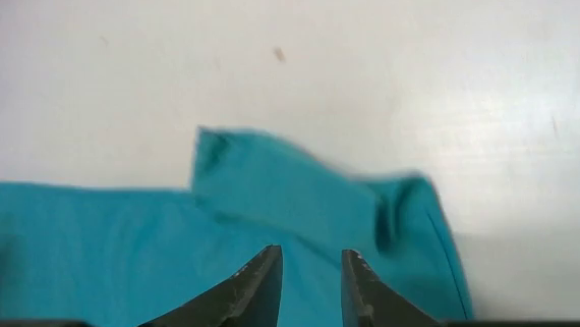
lateral correction for the teal cloth seen at (112, 258) = left
the teal cloth seen at (112, 258) offset from fingertips along pointing direction = 112 mm
